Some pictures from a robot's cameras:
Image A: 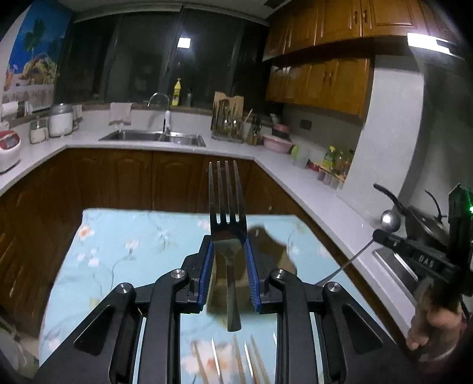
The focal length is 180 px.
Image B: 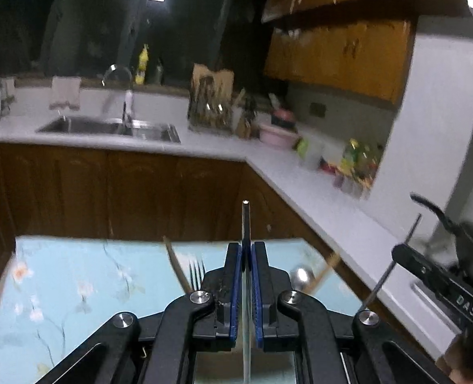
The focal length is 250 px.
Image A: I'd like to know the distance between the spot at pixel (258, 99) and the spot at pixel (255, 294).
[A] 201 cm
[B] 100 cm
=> [A] 201 cm
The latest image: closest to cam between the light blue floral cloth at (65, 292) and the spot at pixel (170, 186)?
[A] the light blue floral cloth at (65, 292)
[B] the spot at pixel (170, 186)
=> [A] the light blue floral cloth at (65, 292)
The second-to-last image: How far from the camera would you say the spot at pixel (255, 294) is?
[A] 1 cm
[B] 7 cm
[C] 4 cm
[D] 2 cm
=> [B] 7 cm
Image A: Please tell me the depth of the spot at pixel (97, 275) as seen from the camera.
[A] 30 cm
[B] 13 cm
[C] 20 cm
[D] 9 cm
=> [A] 30 cm
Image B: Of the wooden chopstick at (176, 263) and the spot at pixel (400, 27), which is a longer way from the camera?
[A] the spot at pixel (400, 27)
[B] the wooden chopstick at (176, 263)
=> [A] the spot at pixel (400, 27)
